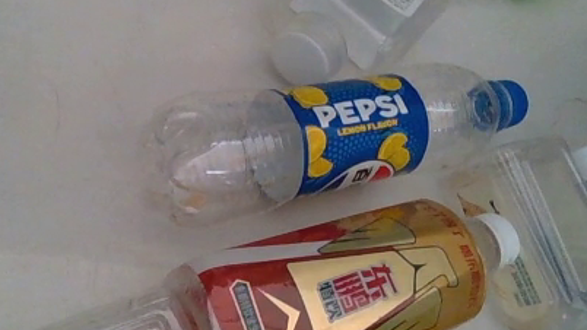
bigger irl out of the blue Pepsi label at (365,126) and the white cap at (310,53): the blue Pepsi label
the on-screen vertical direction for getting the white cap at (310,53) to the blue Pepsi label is down
